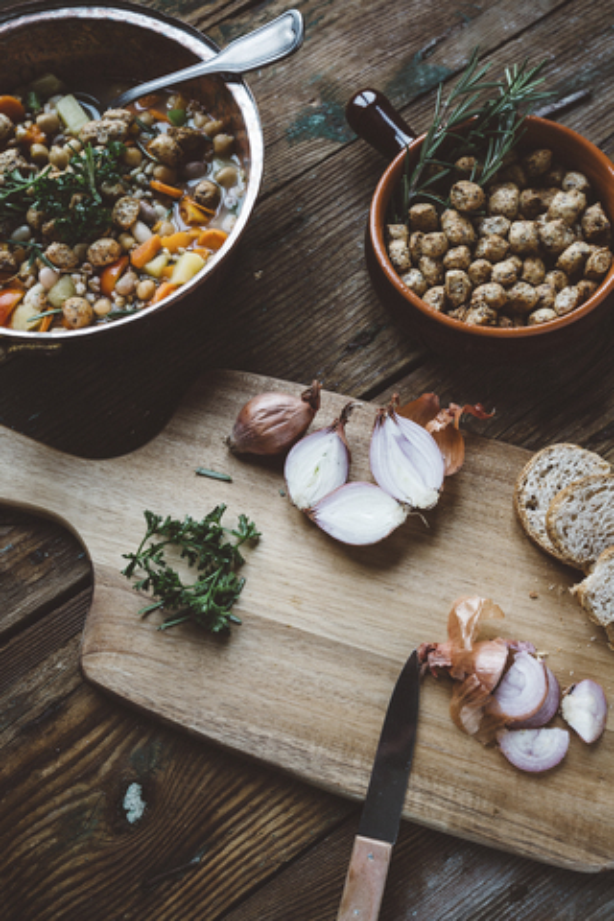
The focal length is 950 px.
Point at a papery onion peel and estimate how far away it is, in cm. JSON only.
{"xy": [444, 425], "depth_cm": 52.1}
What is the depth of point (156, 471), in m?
0.532
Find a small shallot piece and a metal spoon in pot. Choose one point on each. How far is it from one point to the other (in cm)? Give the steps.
Small shallot piece: at (405, 459), depth ≈ 51.8 cm
Metal spoon in pot: at (235, 56), depth ≈ 49.6 cm
Offset in the image plane ≈ 22.8 cm
Depth offset = 51.8 - 49.6 = 2.2 cm
Distance = √(offset in the image plane² + depth offset²) = √(22.8² + 2.2²) = 22.9 cm
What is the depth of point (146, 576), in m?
0.520
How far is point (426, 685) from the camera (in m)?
0.508
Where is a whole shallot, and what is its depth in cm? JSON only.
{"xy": [273, 421], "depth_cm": 51.7}
